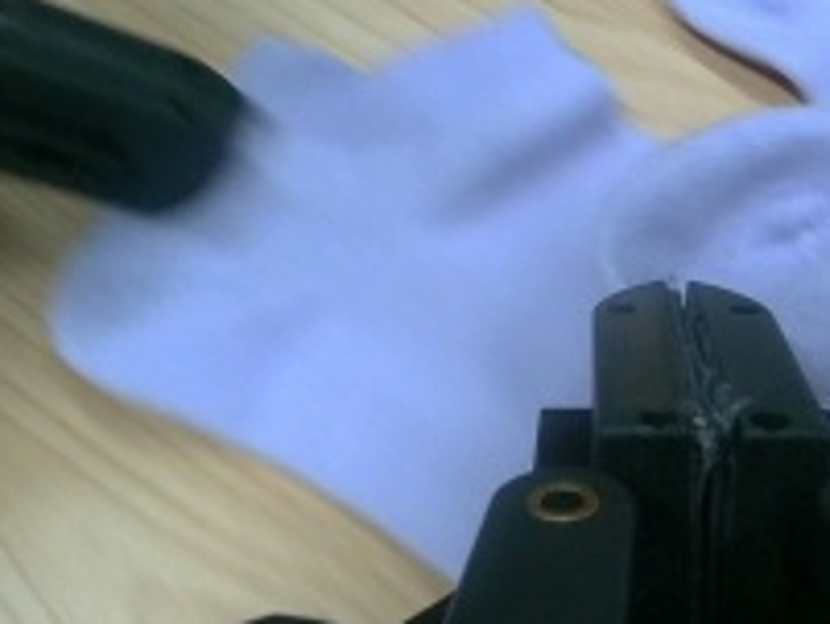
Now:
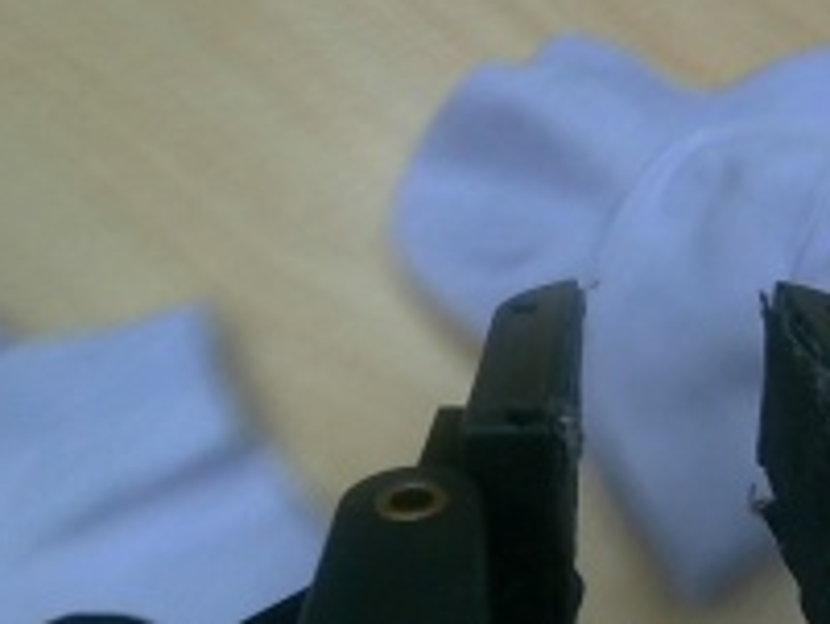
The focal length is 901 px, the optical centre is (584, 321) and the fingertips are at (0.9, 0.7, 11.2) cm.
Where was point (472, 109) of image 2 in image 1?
out of view
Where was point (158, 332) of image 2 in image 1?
[500, 35]
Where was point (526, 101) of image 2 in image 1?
out of view
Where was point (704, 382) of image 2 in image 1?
out of view
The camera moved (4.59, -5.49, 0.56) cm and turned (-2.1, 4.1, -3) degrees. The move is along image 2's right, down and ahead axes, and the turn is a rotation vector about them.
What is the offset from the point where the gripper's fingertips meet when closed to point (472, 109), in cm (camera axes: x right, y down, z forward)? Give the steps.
In image 1: out of view, so can't triangulate
Depth by eye ≈ 17.4 cm
Right of the camera = (x - centre x) · depth / focal length = (472 - 584) · 17.4 / 901 = -2.2 cm
Down from the camera = (y - centre y) · depth / focal length = (109 - 321) · 17.4 / 901 = -4.1 cm
Offset = (right, down, depth) - fingertips = (-2.2, -4.1, 17.4) - (0.9, 0.7, 11.2) = (-3.1, -4.8, 6.2) cm
Would closing now pinch that exact spot? no
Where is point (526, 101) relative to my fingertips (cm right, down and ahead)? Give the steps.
In image 1: out of view, so can't triangulate
Depth by eye ≈ 17.3 cm
Right of the camera = (x - centre x) · depth / focal length = (526 - 584) · 17.3 / 901 = -1.1 cm
Down from the camera = (y - centre y) · depth / focal length = (101 - 321) · 17.3 / 901 = -4.2 cm
Offset = (right, down, depth) - fingertips = (-1.1, -4.2, 17.3) - (0.9, 0.7, 11.2) = (-2.0, -4.9, 6.1) cm
Would closing now pinch that exact spot? no
